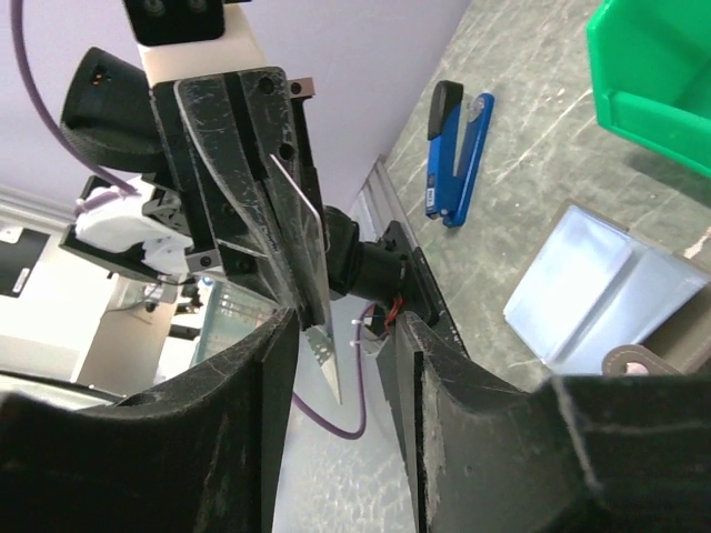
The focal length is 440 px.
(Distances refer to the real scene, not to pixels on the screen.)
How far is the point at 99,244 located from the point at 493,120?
1.432 feet

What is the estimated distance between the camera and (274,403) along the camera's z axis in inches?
3.98

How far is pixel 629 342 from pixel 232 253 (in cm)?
21.2

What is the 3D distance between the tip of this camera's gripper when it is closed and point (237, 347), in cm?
5.2

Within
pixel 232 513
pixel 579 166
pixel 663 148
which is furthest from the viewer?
pixel 579 166

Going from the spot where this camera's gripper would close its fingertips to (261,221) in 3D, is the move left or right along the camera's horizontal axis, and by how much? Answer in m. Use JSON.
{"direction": "left", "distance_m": 0.040}

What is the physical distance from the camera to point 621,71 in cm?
25.3

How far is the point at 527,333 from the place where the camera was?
1.005 feet

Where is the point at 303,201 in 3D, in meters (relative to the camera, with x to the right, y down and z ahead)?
(-0.026, -0.027, 0.188)

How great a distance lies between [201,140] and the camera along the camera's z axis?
0.630ft

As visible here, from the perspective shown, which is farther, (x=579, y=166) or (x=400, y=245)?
(x=400, y=245)

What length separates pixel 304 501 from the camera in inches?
23.44

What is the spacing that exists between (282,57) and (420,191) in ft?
0.962

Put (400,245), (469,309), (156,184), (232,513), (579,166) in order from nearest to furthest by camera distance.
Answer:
(232,513) → (156,184) → (579,166) → (469,309) → (400,245)

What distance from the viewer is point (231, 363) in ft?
0.306

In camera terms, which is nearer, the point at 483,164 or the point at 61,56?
the point at 483,164

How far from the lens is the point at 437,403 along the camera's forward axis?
0.067 m

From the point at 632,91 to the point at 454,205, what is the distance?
0.207 meters

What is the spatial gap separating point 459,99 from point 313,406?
48.1 cm

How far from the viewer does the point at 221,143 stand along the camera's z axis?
194mm

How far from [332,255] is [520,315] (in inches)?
8.07

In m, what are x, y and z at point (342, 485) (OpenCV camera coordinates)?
(-0.025, 0.260, 0.508)

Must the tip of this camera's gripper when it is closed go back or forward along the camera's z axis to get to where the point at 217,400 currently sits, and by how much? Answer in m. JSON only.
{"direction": "back", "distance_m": 0.078}

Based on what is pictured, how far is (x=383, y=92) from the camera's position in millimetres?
678

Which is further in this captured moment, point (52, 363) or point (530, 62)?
point (52, 363)

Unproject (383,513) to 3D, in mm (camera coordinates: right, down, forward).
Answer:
(19, 238, 413)

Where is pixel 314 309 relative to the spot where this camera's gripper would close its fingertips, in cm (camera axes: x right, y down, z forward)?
(-1.6, 0.1, 2.2)
